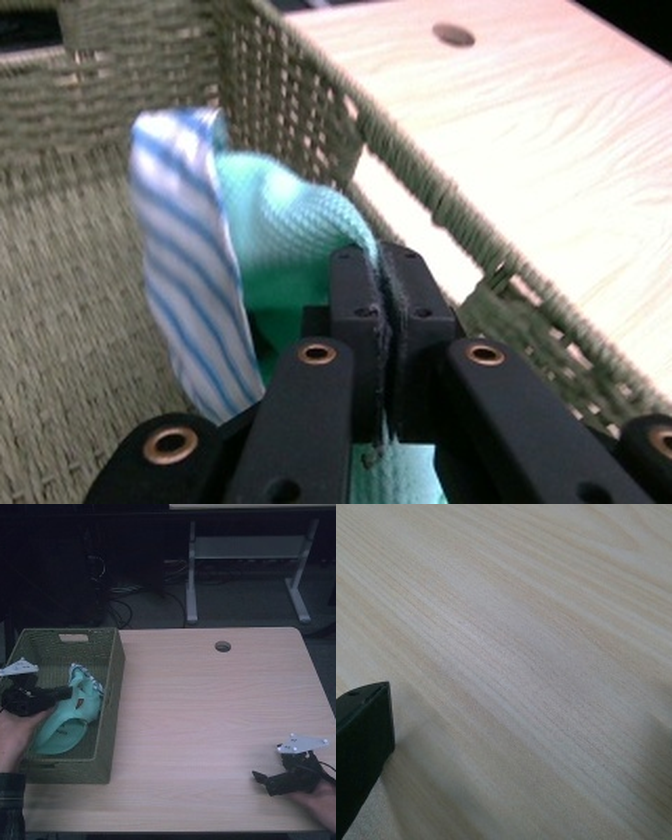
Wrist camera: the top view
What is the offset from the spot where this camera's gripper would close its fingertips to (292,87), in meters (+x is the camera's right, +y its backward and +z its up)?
(-0.031, -0.119, 0.092)

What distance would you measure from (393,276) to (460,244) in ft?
0.280

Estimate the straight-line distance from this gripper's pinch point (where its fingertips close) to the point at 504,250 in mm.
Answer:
69

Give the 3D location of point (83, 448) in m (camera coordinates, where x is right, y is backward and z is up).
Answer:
(-0.112, -0.199, -0.087)

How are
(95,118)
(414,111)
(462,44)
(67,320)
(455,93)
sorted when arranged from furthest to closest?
(462,44)
(455,93)
(414,111)
(95,118)
(67,320)

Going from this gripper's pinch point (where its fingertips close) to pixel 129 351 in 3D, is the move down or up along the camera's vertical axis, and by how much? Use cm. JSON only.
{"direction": "down", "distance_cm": 4.3}

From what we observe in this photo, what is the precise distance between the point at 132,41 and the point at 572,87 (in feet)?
1.409

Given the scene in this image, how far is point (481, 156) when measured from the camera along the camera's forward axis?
0.380 metres

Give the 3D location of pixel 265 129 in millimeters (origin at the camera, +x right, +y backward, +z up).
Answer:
(-43, -281, 76)

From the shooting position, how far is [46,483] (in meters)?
0.189

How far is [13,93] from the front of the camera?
9.85 inches

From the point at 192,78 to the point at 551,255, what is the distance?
27.7cm

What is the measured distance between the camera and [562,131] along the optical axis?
0.426 metres

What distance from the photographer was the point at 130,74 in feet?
0.912

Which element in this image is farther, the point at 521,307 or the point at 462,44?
the point at 462,44

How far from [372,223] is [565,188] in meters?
0.234

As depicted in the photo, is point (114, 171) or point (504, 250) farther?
point (114, 171)

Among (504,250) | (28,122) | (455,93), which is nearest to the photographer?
(504,250)

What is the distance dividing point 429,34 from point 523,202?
0.240m

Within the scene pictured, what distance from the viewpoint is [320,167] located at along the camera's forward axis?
24.0 cm

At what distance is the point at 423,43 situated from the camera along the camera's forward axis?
0.475 meters

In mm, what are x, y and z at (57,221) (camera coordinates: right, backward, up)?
(-163, -263, 18)

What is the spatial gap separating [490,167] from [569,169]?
78 mm

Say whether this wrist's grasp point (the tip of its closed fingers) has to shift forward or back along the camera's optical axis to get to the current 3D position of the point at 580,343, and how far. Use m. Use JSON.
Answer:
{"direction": "forward", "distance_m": 0.033}

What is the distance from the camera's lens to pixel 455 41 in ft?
1.620

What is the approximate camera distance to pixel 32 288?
9.34 inches

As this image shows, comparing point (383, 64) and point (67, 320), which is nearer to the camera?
point (67, 320)
